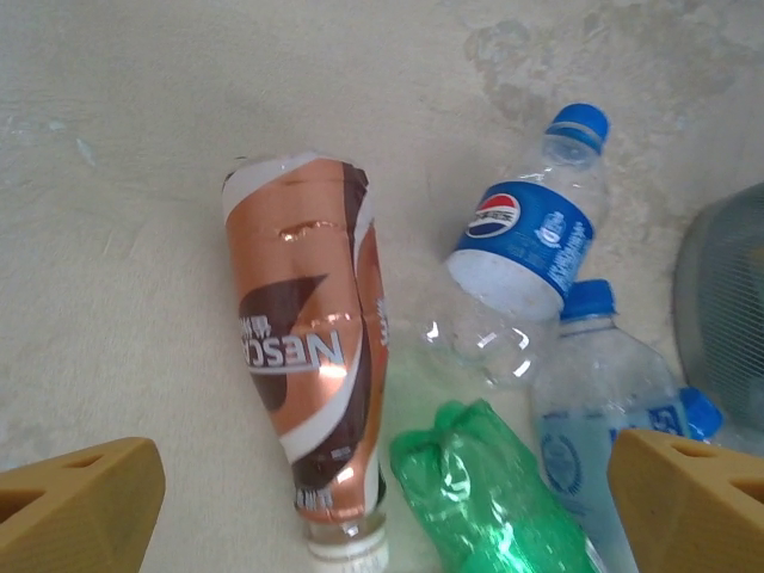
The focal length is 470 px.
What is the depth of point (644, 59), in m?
0.34
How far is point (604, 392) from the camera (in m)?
0.21
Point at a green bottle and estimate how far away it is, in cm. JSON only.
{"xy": [475, 492], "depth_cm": 17.3}
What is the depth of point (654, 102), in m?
0.33
